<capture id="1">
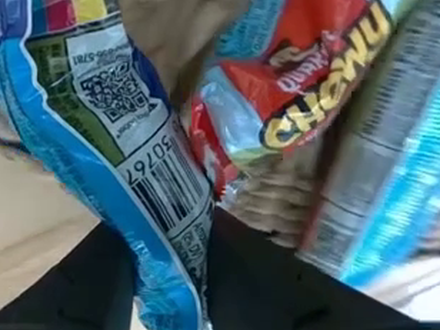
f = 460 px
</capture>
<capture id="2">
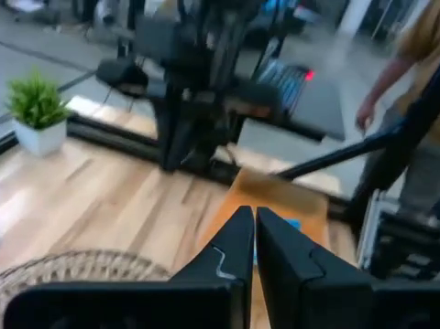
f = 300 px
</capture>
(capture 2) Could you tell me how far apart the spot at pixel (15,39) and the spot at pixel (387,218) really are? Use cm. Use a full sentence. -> The vector from the spot at pixel (15,39) to the spot at pixel (387,218) has a length of 382.8 centimeters.
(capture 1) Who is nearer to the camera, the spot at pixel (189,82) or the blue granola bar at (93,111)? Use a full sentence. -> Comparing the spot at pixel (189,82) and the blue granola bar at (93,111), the smaller distance from the camera belongs to the blue granola bar at (93,111).
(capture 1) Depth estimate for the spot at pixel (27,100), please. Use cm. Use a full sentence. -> The z-distance from the camera to the spot at pixel (27,100) is 7.6 centimeters.
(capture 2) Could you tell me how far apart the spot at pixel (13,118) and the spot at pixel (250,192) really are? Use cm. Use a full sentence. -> The distance of the spot at pixel (13,118) from the spot at pixel (250,192) is about 48.0 centimeters.
